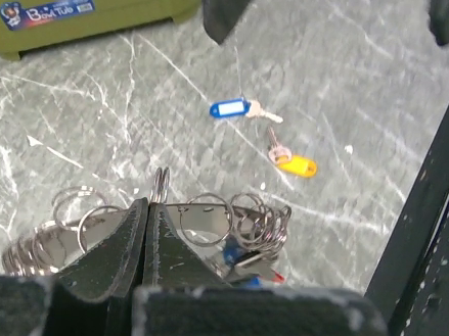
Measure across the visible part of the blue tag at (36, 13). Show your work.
Real size ≈ 12.0 cm
Opposite edges: (1, 17), (94, 7)
Size in the image = √((94 - 1)² + (17 - 7)²) = 94 px
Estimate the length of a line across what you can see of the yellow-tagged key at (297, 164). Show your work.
Real size ≈ 3.4 cm
Opposite edges: (286, 161), (316, 171)
Size in the image = √((316 - 286)² + (171 - 161)²) = 32 px
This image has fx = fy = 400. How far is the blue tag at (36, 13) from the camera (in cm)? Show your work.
Distance from the camera = focal length · real size / size in the image = 400 · 12.0 / 94 = 51.1 cm
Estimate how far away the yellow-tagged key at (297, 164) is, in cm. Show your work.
Distance from the camera = focal length · real size / size in the image = 400 · 3.4 / 32 = 42.5 cm
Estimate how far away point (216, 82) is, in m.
0.522
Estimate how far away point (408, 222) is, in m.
0.399
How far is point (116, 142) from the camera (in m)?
0.501
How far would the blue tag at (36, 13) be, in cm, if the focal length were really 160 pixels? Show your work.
Distance from the camera = focal length · real size / size in the image = 160 · 12.0 / 94 = 20.4 cm
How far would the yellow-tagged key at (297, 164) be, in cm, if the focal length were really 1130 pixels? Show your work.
Distance from the camera = focal length · real size / size in the image = 1130 · 3.4 / 32 = 120.1 cm
